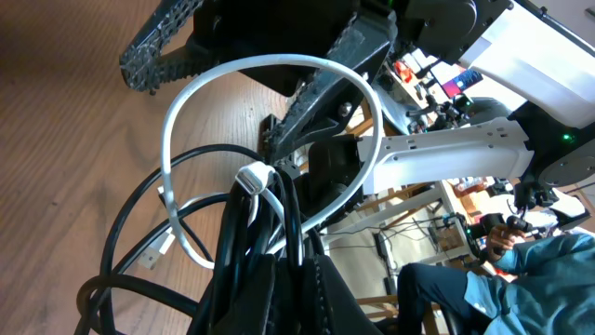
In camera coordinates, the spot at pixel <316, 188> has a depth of 14.9 inches.
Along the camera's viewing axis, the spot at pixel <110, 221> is 11.5 inches out.
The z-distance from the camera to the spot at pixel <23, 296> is 8.8 inches.
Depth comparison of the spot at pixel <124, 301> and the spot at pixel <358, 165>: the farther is the spot at pixel <358, 165>.
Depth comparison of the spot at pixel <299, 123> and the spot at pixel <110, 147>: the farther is the spot at pixel <110, 147>.
